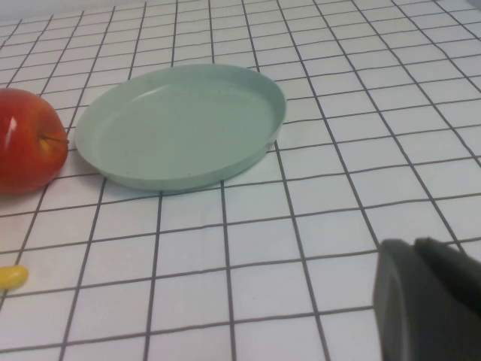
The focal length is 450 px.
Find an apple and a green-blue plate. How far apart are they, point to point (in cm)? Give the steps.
Apple: pixel (26, 139), depth ≈ 34.3 cm
Green-blue plate: pixel (180, 124), depth ≈ 43.2 cm
Difference in the image plane ≈ 10.6 cm
Depth difference = 43.2 - 34.3 = 8.9 cm
Straight-line distance = √(difference in the image plane² + depth difference²) = √(10.6² + 8.9²) = 13.8 cm
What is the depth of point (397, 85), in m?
0.452
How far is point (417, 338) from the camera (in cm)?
7.4
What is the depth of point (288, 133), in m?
0.411
